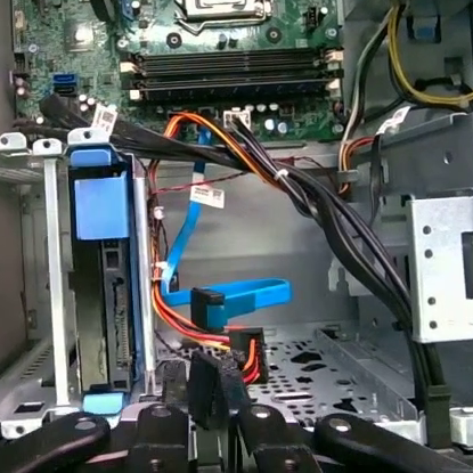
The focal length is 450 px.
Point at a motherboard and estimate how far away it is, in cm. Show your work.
Position in the image: (146, 22)
Edges: (14, 33), (340, 33)
Size in the image = 340 - 14 = 326 px
Physical size ≈ 24.2 cm
Depth = focal length * physical size / size in the image = 450 * 24.2 / 326 = 33.4 cm
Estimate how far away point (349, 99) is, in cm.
33.9
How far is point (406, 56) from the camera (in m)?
0.346
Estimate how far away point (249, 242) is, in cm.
35.1
